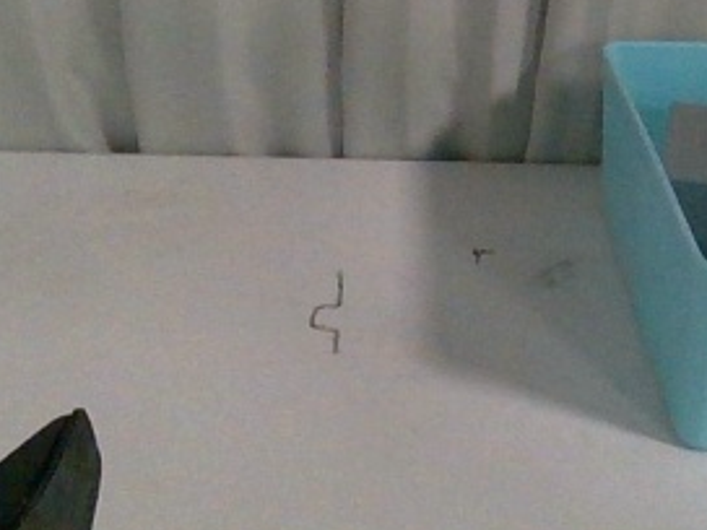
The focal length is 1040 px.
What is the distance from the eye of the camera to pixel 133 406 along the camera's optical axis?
1.625ft

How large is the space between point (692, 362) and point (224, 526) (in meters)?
0.206

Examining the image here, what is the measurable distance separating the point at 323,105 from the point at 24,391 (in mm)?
263

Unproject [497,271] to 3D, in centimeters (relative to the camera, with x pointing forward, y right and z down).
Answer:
(57.6, 8.1, 0.3)

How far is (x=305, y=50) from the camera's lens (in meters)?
0.635

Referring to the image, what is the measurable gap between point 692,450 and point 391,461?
13.5cm

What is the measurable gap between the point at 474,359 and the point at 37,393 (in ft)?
0.691

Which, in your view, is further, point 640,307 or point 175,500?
point 640,307

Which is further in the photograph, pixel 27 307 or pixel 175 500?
pixel 27 307

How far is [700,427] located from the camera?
451 mm

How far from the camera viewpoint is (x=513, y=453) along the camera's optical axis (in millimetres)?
465

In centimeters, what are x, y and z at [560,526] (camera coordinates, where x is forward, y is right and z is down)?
(42.8, 8.5, 10.7)

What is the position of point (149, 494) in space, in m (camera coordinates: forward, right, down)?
(0.448, -0.085, 0.097)

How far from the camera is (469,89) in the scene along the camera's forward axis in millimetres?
649

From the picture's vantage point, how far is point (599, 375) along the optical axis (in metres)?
0.506

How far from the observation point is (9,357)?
20.70 inches

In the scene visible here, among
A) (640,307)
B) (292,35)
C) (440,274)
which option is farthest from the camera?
(292,35)

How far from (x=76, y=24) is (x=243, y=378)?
26.4 centimetres

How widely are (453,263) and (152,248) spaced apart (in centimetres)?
17.2

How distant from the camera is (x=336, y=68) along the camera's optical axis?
2.123 feet

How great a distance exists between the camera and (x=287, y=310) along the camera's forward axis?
0.552 meters

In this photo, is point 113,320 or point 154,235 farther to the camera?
point 154,235

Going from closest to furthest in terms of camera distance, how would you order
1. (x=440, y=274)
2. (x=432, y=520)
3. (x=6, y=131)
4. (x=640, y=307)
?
(x=432, y=520)
(x=640, y=307)
(x=440, y=274)
(x=6, y=131)
